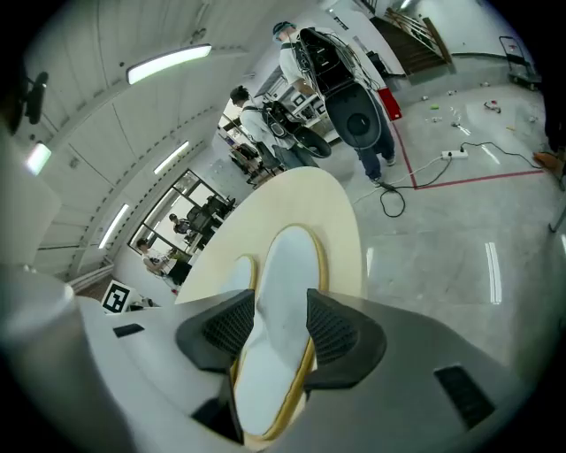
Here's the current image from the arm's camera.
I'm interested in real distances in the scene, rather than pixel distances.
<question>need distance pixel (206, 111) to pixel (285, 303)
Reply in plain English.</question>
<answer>distance from pixel (206, 111) to pixel (285, 303) is roughly 4.90 metres</answer>
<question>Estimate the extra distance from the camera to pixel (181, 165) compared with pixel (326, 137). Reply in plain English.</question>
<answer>Behind pixel (326, 137), at a greater camera distance, sits pixel (181, 165), by 1.57 metres.</answer>
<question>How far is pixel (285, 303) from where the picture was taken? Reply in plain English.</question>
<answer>In this image, the depth of pixel (285, 303) is roughly 0.13 metres.</answer>
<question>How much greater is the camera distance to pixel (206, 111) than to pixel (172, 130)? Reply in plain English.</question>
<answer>Pixel (206, 111) sits deeper in the scene than pixel (172, 130), by 0.56 metres.</answer>
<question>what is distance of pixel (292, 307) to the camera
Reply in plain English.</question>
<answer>The distance between the camera and pixel (292, 307) comes out to 0.12 metres.</answer>
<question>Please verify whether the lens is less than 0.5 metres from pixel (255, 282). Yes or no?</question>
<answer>Yes.</answer>
